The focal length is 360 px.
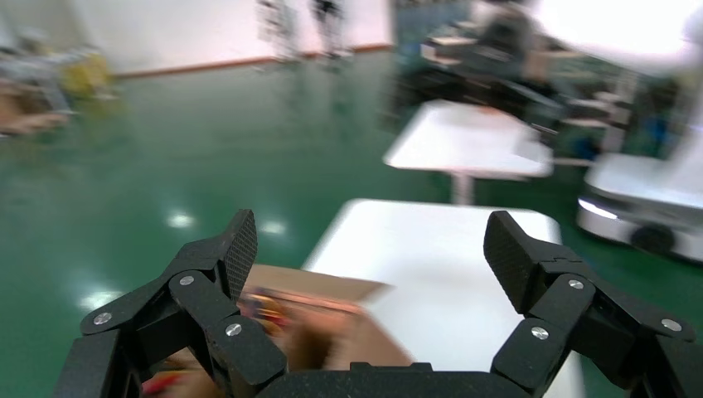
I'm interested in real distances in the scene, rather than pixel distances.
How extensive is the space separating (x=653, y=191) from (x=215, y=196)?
2709mm

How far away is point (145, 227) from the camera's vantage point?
2.460 meters

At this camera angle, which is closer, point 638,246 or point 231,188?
point 638,246

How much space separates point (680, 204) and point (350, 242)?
158.0cm

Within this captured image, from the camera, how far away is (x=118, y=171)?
3.144 meters

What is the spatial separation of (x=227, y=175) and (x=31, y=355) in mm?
1743

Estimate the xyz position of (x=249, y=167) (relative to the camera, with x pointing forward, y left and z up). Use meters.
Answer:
(3.155, 0.900, 0.309)

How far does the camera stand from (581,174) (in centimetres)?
250.8

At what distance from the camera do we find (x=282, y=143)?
358.3 cm

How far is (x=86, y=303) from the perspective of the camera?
1911 mm

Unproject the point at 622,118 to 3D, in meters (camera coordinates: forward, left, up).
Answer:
(2.336, -1.766, 0.557)

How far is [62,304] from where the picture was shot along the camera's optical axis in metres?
1.905

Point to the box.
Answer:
[332,331]

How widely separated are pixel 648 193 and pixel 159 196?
3.093 meters

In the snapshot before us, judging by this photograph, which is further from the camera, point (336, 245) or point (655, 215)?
point (655, 215)

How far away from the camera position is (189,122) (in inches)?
159.52

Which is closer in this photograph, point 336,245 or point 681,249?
point 336,245

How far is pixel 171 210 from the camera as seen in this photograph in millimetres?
2633
